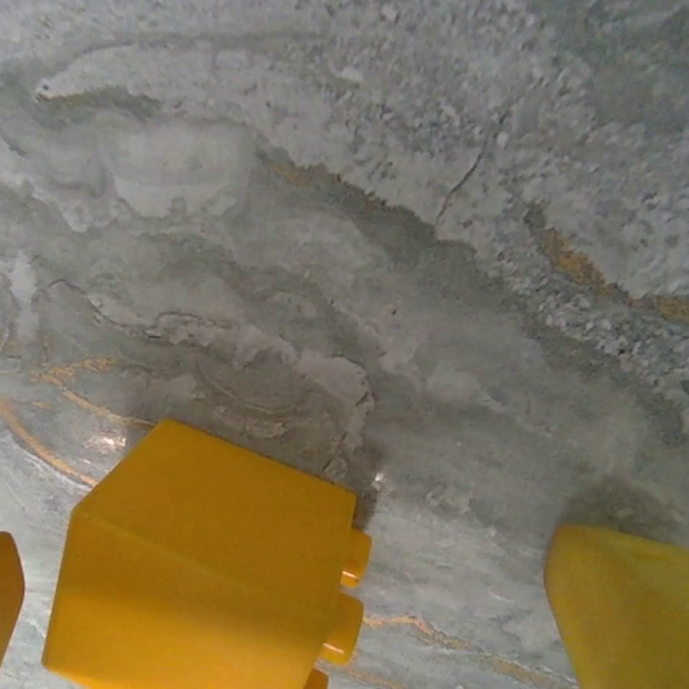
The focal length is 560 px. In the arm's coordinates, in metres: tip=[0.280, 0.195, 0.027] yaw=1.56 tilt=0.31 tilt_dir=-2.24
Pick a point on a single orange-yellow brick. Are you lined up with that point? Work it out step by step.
Single orange-yellow brick: pixel (205, 574)
Spot straight below the gripper: (285, 557)
Offset right in the image: about -0.006 m
Offset up in the image: about 0.010 m, after correcting for the viewing angle (in raw pixels, the point is below the landing spot)
Image right, in the arm's axes = (cos(yaw), sin(yaw)) = (cos(1.56), sin(1.56)) = (0.011, 1.000)
Image up, in the arm's axes = (-sin(yaw), cos(yaw)) = (-1.000, 0.011)
Move = offset right * image right + offset up * image up = -0.006 * (0.011, 1.000) + 0.010 * (-1.000, 0.011) = (-0.010, -0.006) m
Target = tip + move = (0.280, 0.195) + (-0.010, -0.006) = (0.270, 0.189) m
Length of the move = sqrt((-0.010)^2 + (-0.006)^2) = 0.012 m
Lined up (within 0.02 m)? 0.012 < 0.02, so yes
